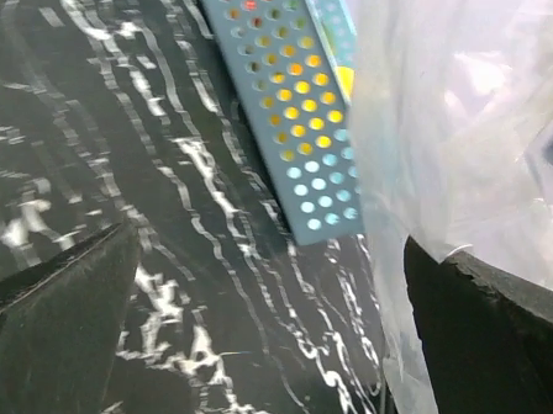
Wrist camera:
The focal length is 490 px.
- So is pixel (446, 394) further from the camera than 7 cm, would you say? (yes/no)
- yes
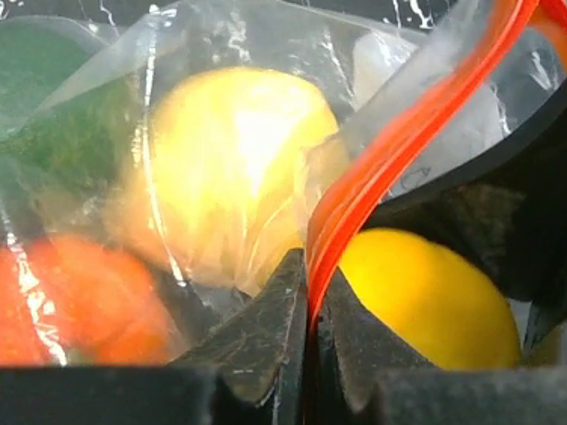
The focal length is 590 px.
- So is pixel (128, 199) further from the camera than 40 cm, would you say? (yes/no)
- no
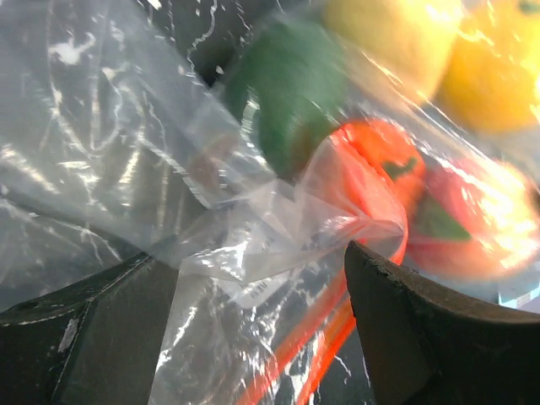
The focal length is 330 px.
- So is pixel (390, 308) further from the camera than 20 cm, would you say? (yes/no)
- no
